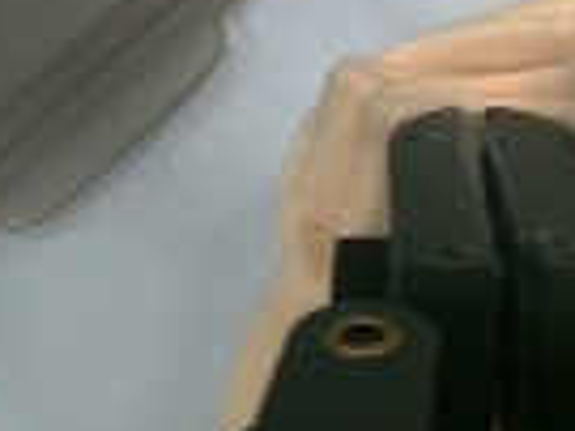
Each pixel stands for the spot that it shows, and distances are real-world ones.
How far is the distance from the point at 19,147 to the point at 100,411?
4.4 cm

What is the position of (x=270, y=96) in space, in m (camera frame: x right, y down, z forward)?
(-0.002, -0.018, 0.136)

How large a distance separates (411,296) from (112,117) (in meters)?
0.08

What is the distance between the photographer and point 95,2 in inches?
5.96

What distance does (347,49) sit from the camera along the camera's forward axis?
13.4 centimetres

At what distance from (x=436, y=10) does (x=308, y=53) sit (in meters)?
0.02

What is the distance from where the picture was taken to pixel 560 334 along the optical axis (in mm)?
69

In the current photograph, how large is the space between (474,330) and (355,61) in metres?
0.05

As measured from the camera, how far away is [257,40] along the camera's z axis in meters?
0.14

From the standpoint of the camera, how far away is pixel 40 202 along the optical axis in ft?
0.47

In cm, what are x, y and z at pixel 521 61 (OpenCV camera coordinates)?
(2.7, -1.8, 10.3)

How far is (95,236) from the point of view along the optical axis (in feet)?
0.46

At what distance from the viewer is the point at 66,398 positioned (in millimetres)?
135

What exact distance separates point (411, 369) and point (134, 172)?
8.5 centimetres

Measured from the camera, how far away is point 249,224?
13.2 cm

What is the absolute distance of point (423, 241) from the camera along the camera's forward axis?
0.07 metres

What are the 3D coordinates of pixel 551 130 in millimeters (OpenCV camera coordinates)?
(27, -9, 90)
